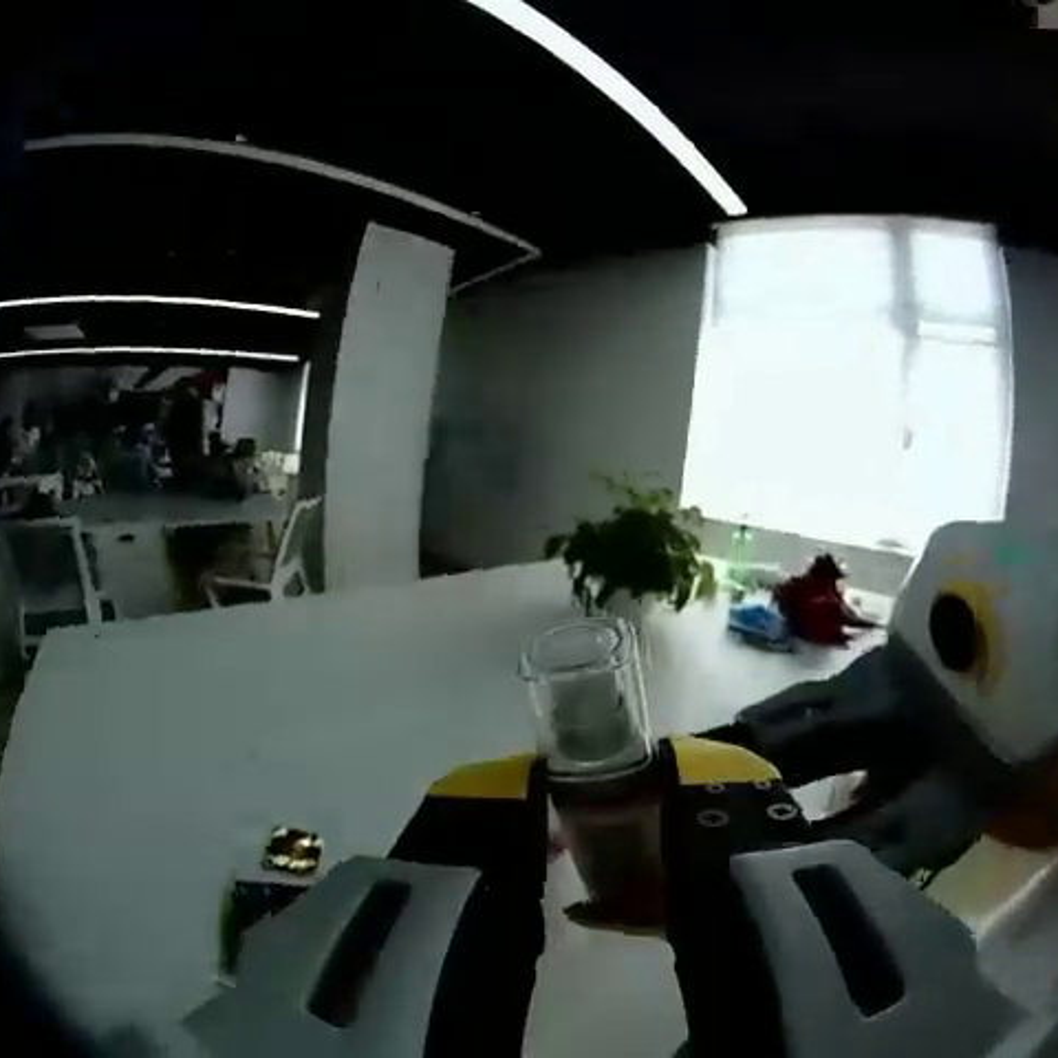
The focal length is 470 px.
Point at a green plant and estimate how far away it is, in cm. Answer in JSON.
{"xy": [631, 552], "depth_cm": 104.9}
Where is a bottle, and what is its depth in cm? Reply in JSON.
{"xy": [594, 748], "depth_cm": 10.5}
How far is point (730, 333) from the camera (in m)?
2.453
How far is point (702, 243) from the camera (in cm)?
244.4
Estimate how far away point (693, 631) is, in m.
1.136
